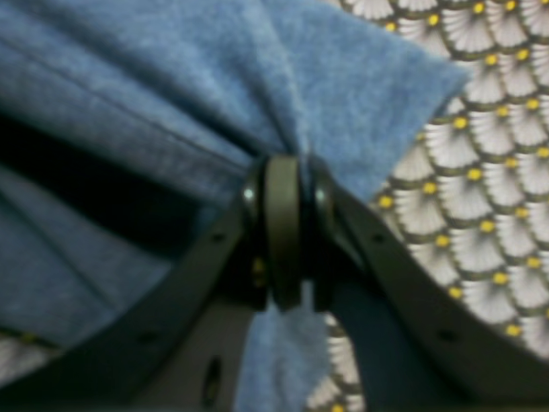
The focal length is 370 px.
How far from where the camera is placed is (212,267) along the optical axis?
75 mm

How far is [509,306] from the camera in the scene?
0.188 m

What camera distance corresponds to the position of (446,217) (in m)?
0.186

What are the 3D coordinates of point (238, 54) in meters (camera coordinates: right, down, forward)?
(-0.011, -0.049, 0.120)

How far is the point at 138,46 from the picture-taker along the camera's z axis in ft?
0.380

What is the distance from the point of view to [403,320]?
5.9 cm

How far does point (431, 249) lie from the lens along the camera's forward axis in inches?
7.24

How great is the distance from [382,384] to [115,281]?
0.324 ft

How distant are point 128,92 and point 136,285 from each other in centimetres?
6.6

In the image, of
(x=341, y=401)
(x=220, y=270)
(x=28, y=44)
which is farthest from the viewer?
(x=341, y=401)

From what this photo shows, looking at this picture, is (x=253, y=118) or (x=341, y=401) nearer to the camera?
(x=253, y=118)

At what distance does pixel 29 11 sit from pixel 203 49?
0.052m

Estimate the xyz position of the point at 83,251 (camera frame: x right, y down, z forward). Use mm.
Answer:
(-66, 16, 132)

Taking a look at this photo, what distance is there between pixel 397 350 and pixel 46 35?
0.426 ft

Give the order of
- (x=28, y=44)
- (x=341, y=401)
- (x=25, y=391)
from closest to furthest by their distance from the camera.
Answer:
(x=25, y=391)
(x=28, y=44)
(x=341, y=401)

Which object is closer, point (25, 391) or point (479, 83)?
point (25, 391)

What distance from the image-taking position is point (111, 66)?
0.119 m

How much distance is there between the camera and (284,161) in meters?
0.101

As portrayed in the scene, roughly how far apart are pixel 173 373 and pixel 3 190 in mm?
109

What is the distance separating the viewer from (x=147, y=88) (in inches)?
4.71

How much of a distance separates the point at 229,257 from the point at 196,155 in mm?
52

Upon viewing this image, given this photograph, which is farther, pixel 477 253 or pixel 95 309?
pixel 477 253

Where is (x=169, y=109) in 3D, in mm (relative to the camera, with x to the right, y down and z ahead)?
(-33, -31, 120)
